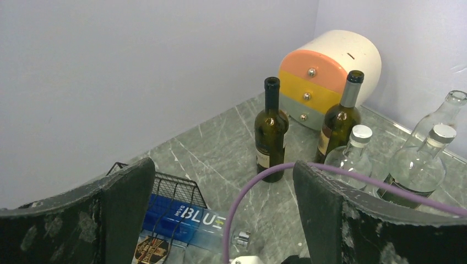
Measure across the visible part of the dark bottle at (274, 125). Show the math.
Actual span ~ 7.1 cm
Edges: (254, 125), (288, 125)
Span in pixels = 288 - 254 = 34 px
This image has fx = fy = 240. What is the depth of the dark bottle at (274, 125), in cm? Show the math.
Depth = focal length * actual span / span in pixels = 240 * 7.1 / 34 = 50.1 cm
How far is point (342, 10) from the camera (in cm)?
76.0
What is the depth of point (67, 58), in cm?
50.8
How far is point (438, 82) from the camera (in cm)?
62.9
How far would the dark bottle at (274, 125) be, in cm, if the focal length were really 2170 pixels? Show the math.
Depth = focal length * actual span / span in pixels = 2170 * 7.1 / 34 = 453.1 cm
